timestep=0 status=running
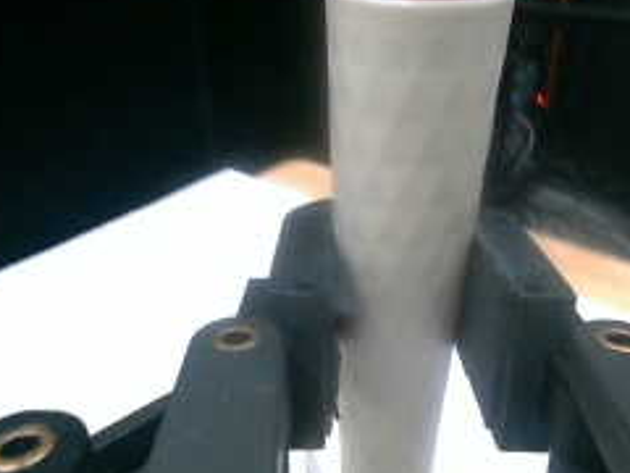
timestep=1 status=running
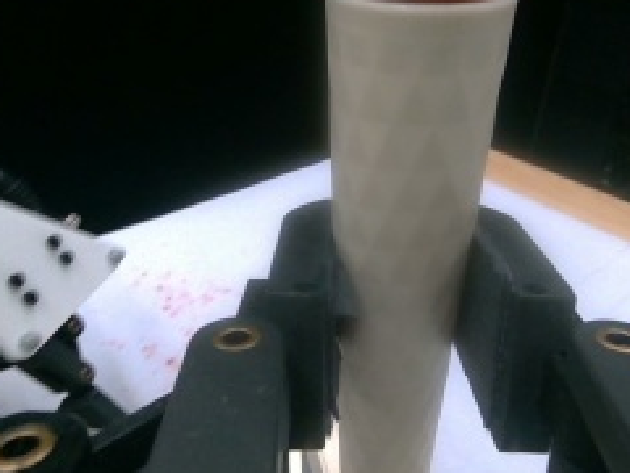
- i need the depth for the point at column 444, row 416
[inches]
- approximately 11.7 in
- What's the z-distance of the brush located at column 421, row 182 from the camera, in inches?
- approximately 3.1 in
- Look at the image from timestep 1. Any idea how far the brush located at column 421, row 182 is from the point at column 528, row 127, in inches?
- approximately 57.7 in
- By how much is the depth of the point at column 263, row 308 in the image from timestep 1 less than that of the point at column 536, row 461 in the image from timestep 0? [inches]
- 7.8 in
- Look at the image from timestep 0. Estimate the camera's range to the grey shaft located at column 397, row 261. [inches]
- approximately 3.4 in
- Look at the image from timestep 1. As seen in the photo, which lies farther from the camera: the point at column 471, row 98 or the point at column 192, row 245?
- the point at column 192, row 245
